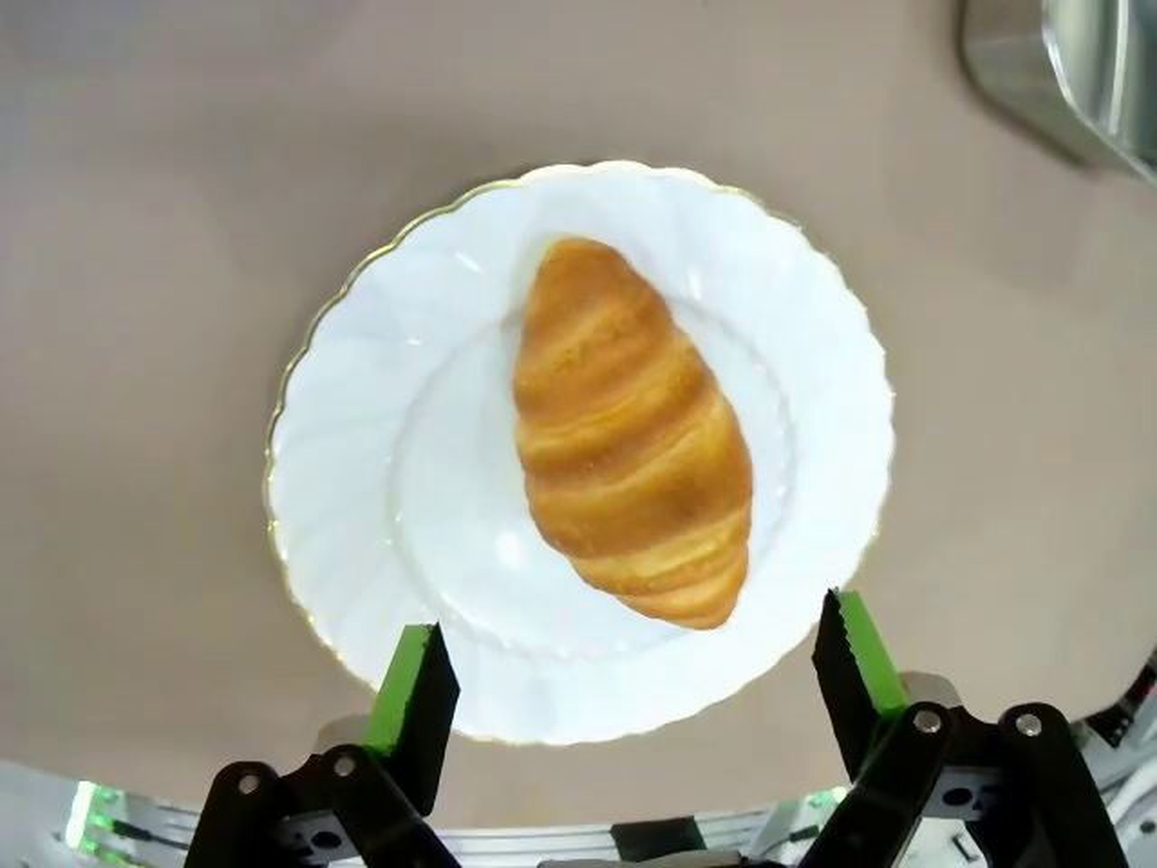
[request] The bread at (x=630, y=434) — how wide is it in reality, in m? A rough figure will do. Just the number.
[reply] 0.07
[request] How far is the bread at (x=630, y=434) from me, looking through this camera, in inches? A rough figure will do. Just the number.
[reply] 7
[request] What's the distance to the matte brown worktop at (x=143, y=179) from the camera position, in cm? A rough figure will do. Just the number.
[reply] 16
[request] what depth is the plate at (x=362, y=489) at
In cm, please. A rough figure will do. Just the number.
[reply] 20
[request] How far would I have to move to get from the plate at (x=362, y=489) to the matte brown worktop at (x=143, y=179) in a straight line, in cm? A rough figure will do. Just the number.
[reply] 12
